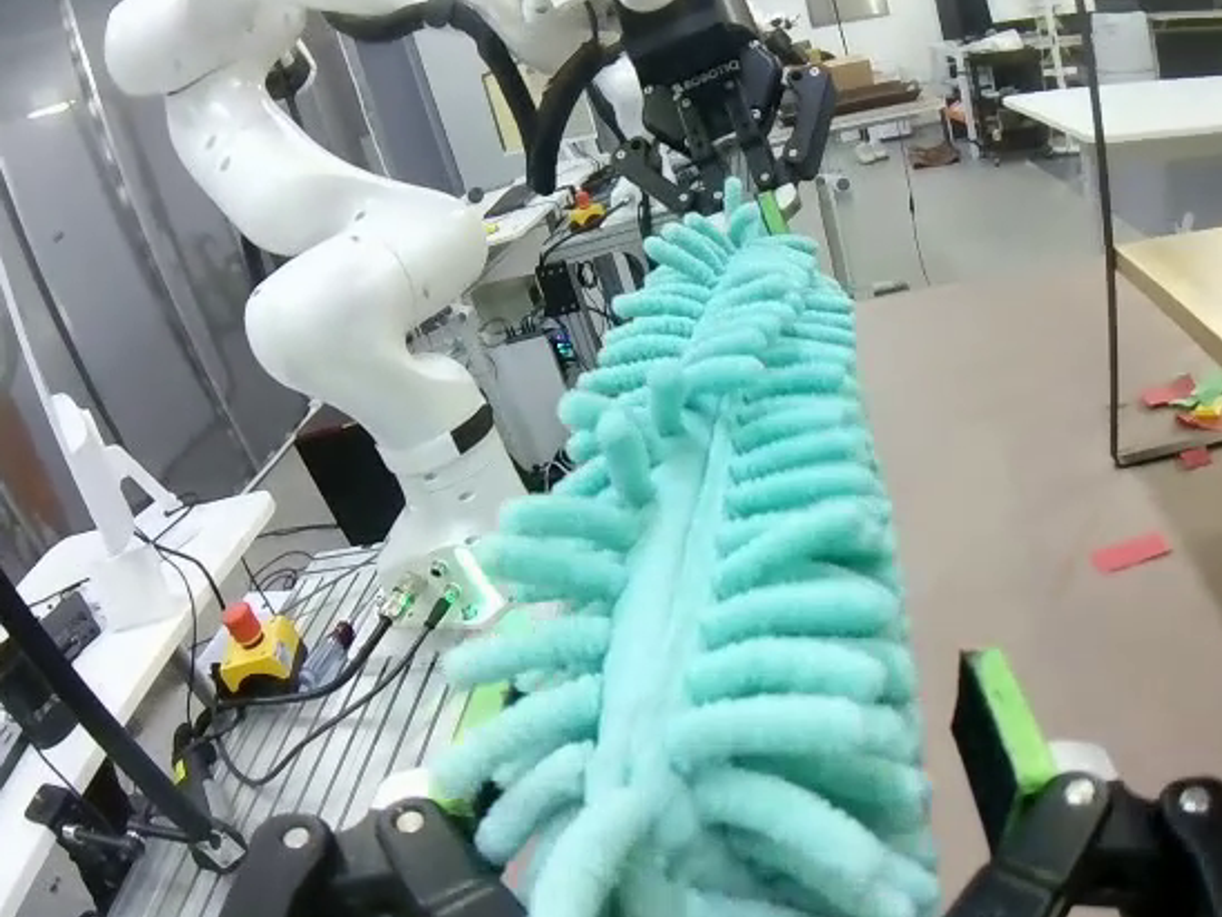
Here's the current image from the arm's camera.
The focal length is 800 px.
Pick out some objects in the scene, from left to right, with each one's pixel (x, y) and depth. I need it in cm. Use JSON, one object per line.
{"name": "white desk", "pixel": [502, 233], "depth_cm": 214.7}
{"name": "white desk", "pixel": [518, 259], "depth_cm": 235.3}
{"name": "cardboard box", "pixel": [855, 72], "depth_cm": 203.1}
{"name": "white desk", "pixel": [917, 112], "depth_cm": 182.4}
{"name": "red paper scrap", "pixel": [1149, 547], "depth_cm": 44.0}
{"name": "red paper scrap", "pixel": [1182, 387], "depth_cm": 56.5}

